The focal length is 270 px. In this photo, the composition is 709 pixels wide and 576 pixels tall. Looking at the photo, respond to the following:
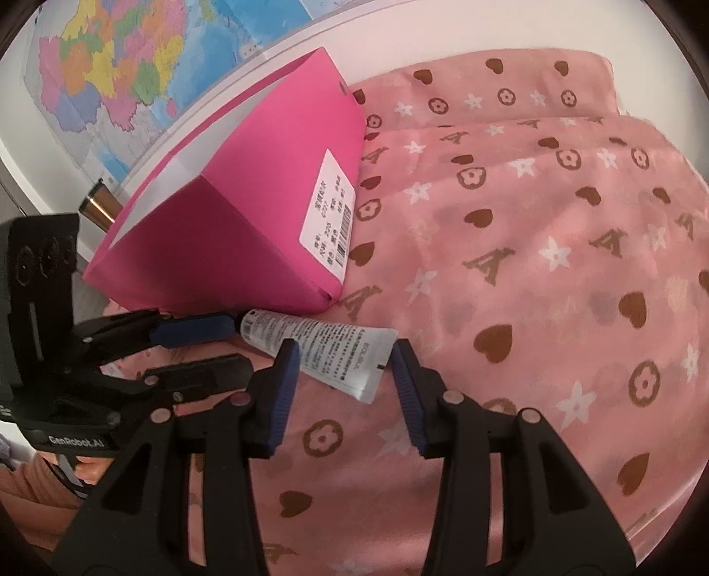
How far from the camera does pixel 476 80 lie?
7.83 inches

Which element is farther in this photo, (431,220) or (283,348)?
(431,220)

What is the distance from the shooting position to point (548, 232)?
4.57 inches

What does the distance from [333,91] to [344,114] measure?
0.03m

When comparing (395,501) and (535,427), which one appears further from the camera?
(395,501)

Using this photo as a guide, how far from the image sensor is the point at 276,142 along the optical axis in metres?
0.12

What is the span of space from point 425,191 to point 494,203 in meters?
0.05

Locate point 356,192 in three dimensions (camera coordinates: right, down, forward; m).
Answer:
(0.010, -0.070, 0.212)

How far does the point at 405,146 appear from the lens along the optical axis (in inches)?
8.88

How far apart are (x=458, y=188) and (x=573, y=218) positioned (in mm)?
79

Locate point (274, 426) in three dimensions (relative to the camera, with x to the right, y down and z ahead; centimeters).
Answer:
(-2.1, 4.4, 7.1)

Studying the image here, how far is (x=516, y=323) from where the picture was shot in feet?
0.34

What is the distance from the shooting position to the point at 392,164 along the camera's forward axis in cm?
21.9

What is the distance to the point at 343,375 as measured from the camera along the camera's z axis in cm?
12.2

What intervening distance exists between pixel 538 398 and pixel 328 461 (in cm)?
9.7

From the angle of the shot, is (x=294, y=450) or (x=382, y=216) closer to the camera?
(x=294, y=450)

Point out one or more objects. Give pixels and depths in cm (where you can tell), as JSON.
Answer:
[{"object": "map", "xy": [124, 66]}, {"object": "bedspread", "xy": [532, 266], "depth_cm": 11.3}, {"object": "white label", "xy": [329, 212], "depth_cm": 16.3}, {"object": "magenta box", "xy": [231, 222], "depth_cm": 10.1}]

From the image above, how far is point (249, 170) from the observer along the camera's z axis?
0.340 feet
